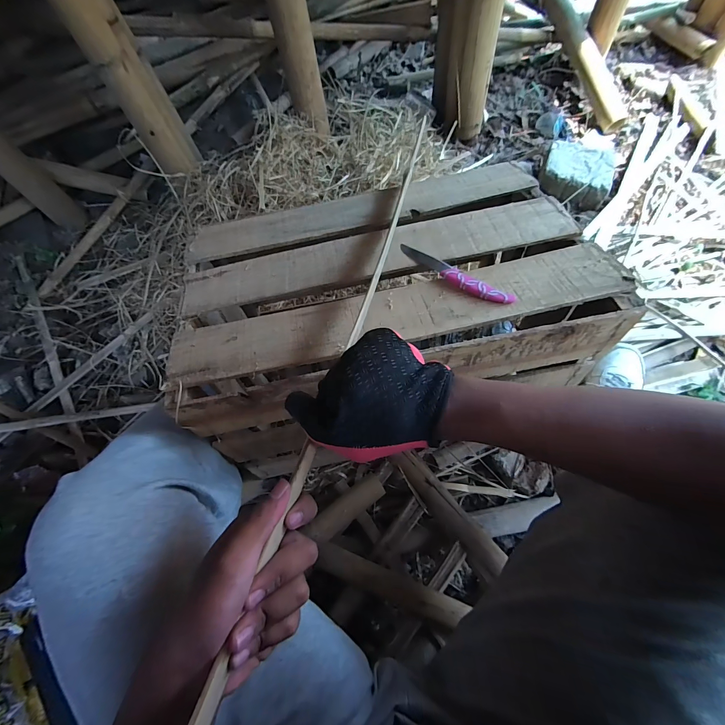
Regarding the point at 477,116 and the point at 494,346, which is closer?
the point at 494,346

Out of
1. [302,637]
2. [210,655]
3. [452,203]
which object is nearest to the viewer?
[210,655]

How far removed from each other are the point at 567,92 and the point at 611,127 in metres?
0.243

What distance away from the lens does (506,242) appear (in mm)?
475

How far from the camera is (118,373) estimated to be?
879 millimetres

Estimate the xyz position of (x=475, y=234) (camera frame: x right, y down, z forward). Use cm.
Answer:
(16.7, -19.0, 49.1)

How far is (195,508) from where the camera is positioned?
14.09 inches

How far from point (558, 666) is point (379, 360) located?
11.84 inches

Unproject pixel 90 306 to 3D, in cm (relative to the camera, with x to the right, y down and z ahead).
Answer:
(-83.1, -17.3, 100.4)

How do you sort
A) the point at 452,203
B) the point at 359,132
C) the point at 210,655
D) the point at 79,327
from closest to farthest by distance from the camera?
the point at 210,655, the point at 452,203, the point at 79,327, the point at 359,132

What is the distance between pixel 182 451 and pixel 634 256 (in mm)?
1180

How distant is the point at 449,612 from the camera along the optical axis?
0.533 metres

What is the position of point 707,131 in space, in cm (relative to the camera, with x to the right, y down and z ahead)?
(111.5, -74.8, 107.9)

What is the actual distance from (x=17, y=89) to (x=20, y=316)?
1018 millimetres

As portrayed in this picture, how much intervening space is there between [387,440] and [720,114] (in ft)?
5.683

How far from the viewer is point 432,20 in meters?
1.078

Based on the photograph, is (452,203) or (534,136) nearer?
(452,203)

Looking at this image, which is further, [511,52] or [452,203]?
[511,52]

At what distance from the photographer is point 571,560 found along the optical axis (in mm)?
316

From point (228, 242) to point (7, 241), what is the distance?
113.1 centimetres

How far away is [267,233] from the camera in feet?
1.821

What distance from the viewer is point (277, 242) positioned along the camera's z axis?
0.539 metres

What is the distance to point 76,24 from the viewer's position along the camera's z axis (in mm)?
683
